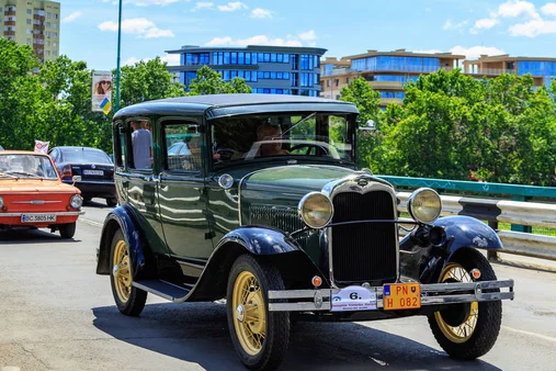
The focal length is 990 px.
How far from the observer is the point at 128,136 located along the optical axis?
9714 mm

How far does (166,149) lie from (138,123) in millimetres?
771

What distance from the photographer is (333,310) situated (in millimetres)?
6478

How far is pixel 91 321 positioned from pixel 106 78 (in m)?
36.2

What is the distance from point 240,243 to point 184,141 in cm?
190

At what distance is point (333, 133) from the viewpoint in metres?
8.52

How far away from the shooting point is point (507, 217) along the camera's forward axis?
14.3m

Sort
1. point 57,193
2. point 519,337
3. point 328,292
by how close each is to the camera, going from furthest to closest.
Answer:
point 57,193
point 519,337
point 328,292

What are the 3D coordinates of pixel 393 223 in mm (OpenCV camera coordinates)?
(805, 264, 6952)

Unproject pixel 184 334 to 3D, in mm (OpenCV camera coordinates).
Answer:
(-778, 1240, 8303)

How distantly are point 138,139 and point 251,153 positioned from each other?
170 cm

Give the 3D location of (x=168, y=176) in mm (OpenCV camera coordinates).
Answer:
(-965, -82, 8748)

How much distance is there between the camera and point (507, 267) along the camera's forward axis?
13.9 meters

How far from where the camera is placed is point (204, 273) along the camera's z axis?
751 cm

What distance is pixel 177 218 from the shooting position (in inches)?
339

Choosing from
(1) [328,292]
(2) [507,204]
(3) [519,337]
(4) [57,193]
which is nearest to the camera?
(1) [328,292]

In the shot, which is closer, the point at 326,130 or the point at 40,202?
the point at 326,130

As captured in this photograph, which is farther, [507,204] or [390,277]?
[507,204]

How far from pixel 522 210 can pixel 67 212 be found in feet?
25.2

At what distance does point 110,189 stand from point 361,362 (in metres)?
20.2

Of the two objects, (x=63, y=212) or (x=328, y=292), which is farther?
(x=63, y=212)

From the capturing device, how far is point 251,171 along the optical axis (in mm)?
7909

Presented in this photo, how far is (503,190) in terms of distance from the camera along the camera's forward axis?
1576 centimetres
